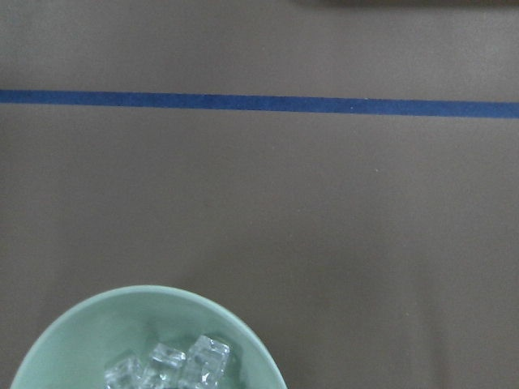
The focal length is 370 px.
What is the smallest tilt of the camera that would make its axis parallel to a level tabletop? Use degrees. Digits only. 79
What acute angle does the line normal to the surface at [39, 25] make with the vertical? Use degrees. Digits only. 0
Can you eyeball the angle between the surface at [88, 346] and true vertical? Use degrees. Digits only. 38
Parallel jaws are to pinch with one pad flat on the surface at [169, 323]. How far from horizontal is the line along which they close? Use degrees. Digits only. 58
